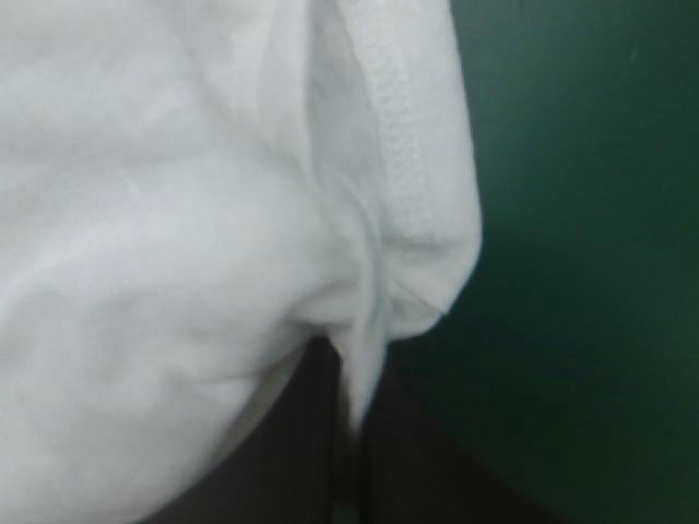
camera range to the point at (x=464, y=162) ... 104 mm
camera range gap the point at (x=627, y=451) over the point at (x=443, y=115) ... 23 mm
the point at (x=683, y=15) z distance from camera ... 96 mm
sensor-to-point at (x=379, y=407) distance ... 87 mm
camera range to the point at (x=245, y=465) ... 71 mm
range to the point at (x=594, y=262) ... 111 mm
